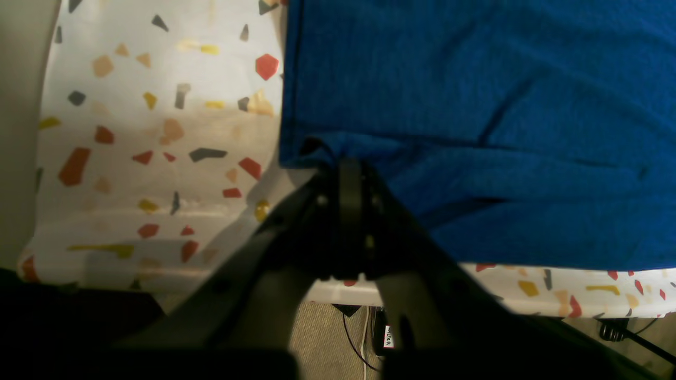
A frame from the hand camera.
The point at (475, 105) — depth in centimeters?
Approx. 18.4cm.
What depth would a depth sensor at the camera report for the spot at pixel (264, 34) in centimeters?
Approx. 16.5cm.
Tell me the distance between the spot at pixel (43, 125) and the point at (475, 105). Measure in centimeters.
Approx. 24.0cm.
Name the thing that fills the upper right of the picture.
It is a piece of blue cloth.
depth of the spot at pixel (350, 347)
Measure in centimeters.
Approx. 97.2cm.
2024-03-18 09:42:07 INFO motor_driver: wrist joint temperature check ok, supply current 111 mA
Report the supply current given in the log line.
111 mA
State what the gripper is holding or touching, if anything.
The blue cloth, it appears.
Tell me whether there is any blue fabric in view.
Yes, there is.
